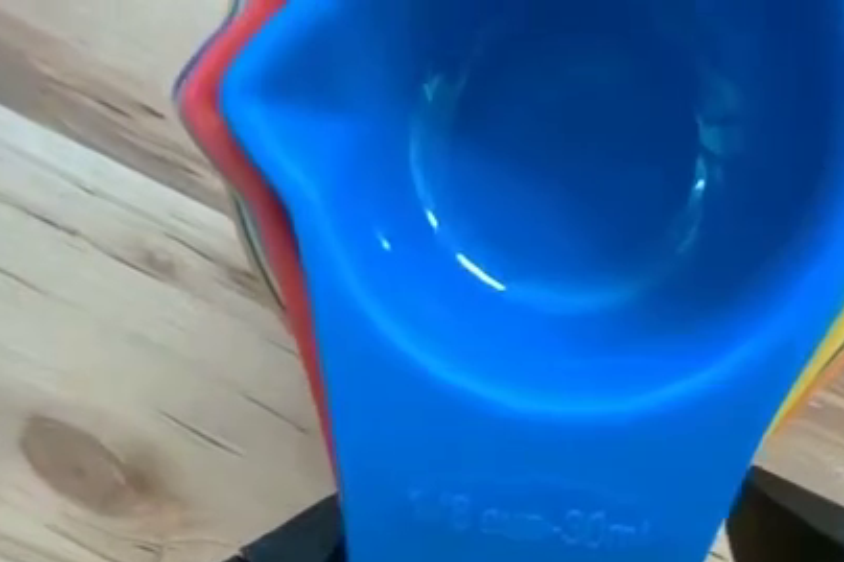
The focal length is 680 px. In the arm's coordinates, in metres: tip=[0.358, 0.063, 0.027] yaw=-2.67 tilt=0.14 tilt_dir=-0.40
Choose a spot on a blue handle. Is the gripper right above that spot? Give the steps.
Blue handle: pixel (537, 521)
Spot straight below the gripper: (573, 493)
Offset right in the picture ≈ -0.004 m
Offset up in the picture ≈ 0.012 m, after correcting for the viewing angle (in raw pixels, the point is below the landing spot)
Picture right, in the arm's axes = (cos(yaw), sin(yaw)) = (cos(-2.67), sin(-2.67)) = (-0.891, -0.454)
Picture up, in the arm's axes = (-sin(yaw), cos(yaw)) = (0.454, -0.891)
Move = offset right * picture right + offset up * picture up = -0.004 * (-0.891, -0.454) + 0.012 * (0.454, -0.891) = (0.009, -0.009) m
Target = tip + move = (0.358, 0.063) + (0.009, -0.009) = (0.367, 0.054) m
Distance to move = sqrt(0.009^2 + (-0.009)^2) = 0.013 m
Lined up (within 0.02 m)? 0.013 < 0.02, so yes
